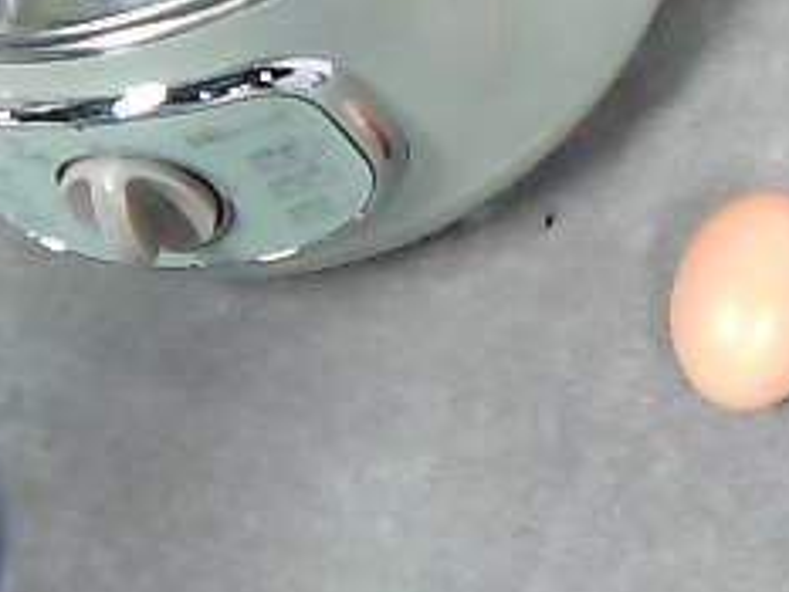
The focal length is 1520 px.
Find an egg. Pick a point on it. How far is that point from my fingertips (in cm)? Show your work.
Where the fingertips would meet: at (564, 502), depth: about 13.4 cm
Egg: at (753, 316), depth: about 37.7 cm
Forward = object depth - fingertip depth = 37.7 - 13.4 = 24.3 cm
Right of the fingertips: about 4.7 cm
Down from the fingertips: about 0.1 cm
Straight-line distance = sqrt(forward^2 + right^2 + down^2) = sqrt(24.3^2 + 4.7^2 + 0.1^2) = 24.8 cm
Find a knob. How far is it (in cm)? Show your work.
Position in the image: (143, 204)
Edge pixels: (69, 209), (225, 209)
Apparent span = 225 - 69 = 156 px
Actual span: about 3.9 cm
Distance = focal length * actual span / apparent span = 1520 * 3.9 / 156 = 38.0 cm
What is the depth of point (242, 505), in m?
0.43
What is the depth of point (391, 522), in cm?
41.5
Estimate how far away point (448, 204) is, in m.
0.41
